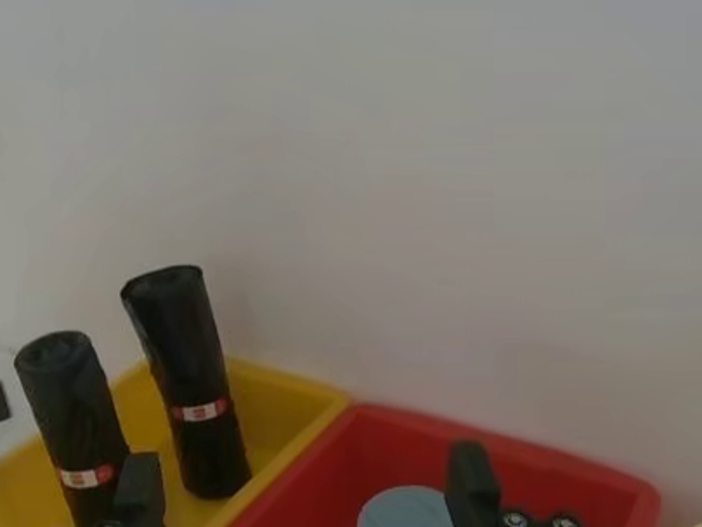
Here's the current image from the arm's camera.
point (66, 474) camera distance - 350 millimeters
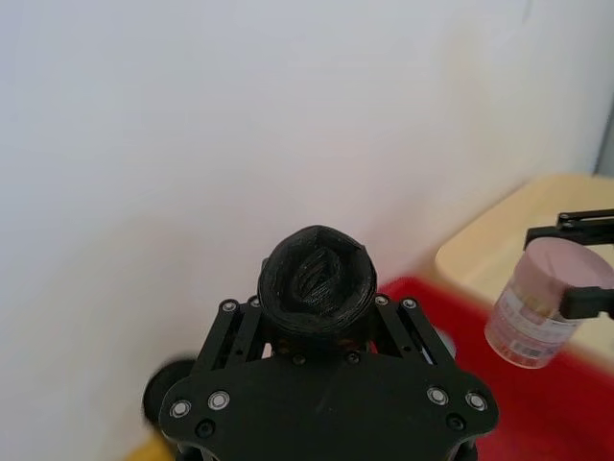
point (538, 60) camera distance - 512 millimeters
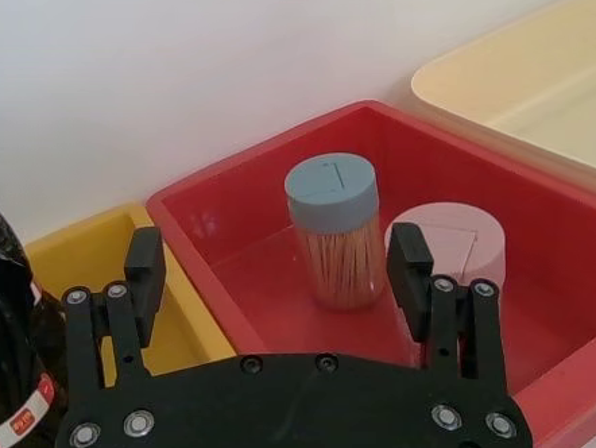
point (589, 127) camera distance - 441 millimeters
